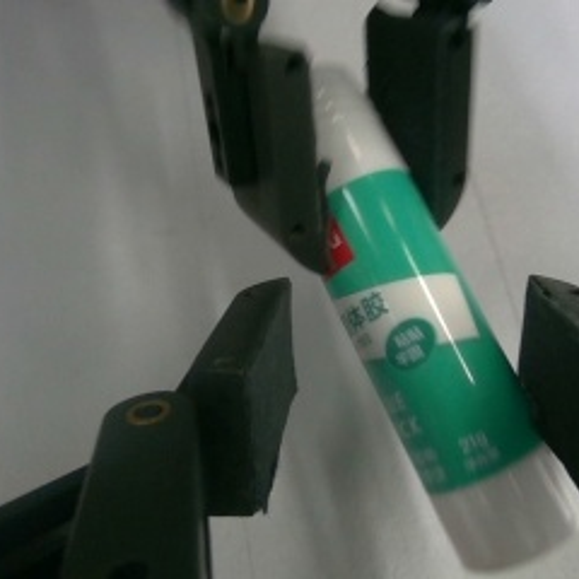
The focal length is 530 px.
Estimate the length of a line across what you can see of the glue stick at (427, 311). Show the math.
Actual size ≈ 2.3 cm
Edge pixels: (356, 349), (469, 290)
Apparent size = sqrt((469 - 356)^2 + (349 - 290)^2) = 127 px
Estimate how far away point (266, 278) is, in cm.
15.1
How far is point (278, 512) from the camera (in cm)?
13.1
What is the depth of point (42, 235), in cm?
13.9
